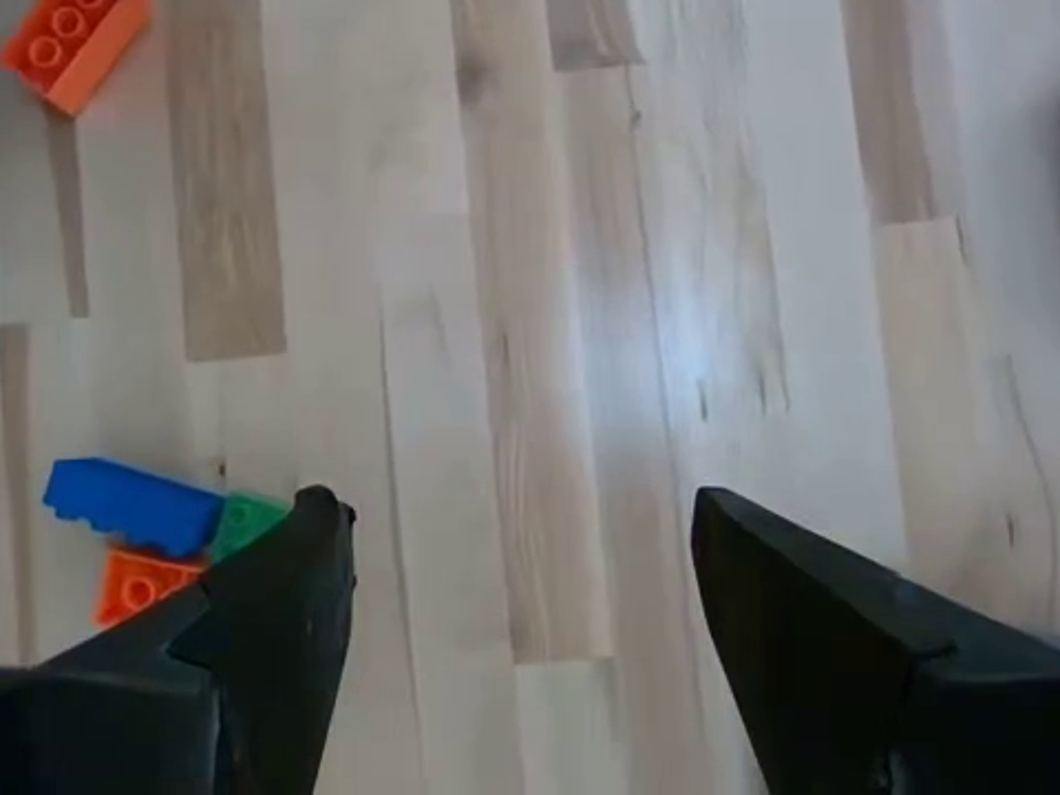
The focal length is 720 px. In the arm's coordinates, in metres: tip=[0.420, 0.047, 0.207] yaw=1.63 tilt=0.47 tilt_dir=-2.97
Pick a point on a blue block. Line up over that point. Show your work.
Blue block: pixel (133, 506)
Where the gripper would land: (504, 497)
Gap right in the picture ~ -0.152 m
Gap up in the picture ~ -0.004 m
Picture right, in the arm's axes = (cos(yaw), sin(yaw)) = (cos(1.63), sin(1.63)) = (-0.059, 0.998)
Picture up, in the arm's axes = (-sin(yaw), cos(yaw)) = (-0.998, -0.059)
Move = gap right * picture right + gap up * picture up = -0.152 * (-0.059, 0.998) + (-0.004) * (-0.998, -0.059) = (0.013, -0.151) m
Goal = tip + move = (0.420, 0.047) + (0.013, -0.151) = (0.433, -0.104) m
Length of the move = sqrt(0.013**2 + (-0.151)**2) = 0.152 m
Lined up before the move (within 0.02 m)? 0.152 >= 0.02, so no
